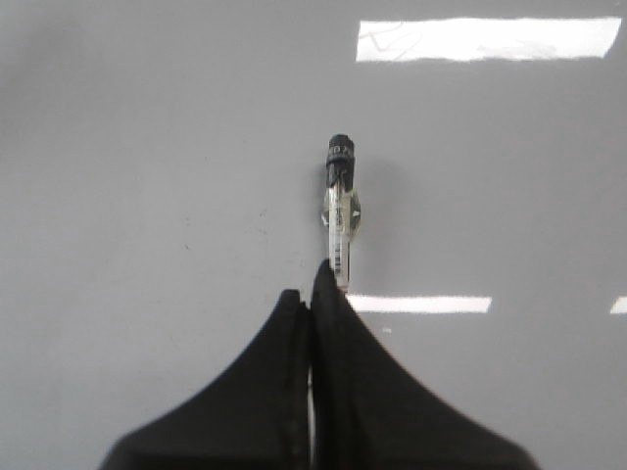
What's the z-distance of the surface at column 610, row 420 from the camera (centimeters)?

Around 34.0 cm

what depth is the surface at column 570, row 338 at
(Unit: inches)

Around 13.9 in

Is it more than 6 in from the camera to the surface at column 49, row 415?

Yes

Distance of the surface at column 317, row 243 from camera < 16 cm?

No

